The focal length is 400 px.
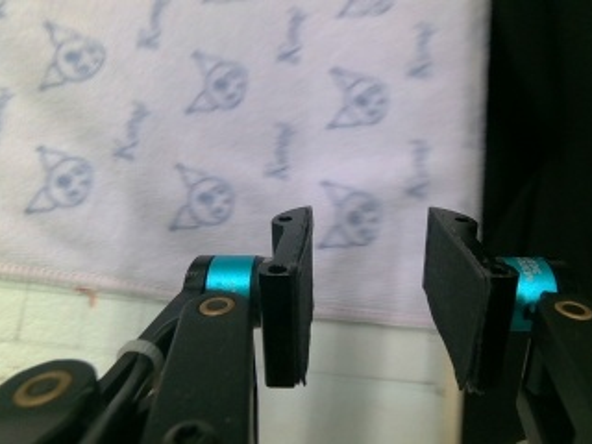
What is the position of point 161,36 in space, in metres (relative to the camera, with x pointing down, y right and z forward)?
(-0.082, -0.059, 0.182)

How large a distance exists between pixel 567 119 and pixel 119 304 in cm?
32.6

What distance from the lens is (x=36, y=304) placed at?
0.169 metres

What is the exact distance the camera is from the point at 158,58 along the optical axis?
0.593ft

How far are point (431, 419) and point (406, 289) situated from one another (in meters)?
0.052

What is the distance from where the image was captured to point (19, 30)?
185 mm

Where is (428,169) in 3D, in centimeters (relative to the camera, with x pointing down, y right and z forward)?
(-2.3, 5.7, 16.9)

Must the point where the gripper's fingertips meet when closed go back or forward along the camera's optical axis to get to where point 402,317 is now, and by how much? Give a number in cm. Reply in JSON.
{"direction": "forward", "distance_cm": 4.9}

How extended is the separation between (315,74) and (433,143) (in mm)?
60

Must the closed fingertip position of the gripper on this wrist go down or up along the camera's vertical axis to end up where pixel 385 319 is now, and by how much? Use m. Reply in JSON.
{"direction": "down", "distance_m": 0.032}

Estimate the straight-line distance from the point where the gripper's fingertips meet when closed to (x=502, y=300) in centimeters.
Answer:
4.6

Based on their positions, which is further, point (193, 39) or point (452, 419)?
point (193, 39)

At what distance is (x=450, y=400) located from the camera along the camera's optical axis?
0.155 meters

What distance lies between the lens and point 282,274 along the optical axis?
0.075m

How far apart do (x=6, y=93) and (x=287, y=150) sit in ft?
0.400

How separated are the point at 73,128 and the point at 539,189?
309 millimetres

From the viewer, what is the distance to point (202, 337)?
0.213 ft

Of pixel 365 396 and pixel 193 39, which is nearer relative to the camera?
pixel 365 396

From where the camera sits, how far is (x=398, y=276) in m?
0.163

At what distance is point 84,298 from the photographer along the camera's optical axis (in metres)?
0.168

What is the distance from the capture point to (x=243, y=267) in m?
0.085

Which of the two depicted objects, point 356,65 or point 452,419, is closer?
point 452,419

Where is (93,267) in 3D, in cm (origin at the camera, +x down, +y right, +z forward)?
(1.8, -8.1, 16.9)

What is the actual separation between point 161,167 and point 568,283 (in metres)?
0.152

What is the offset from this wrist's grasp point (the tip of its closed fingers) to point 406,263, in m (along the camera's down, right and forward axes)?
(0.010, 0.026, 0.052)
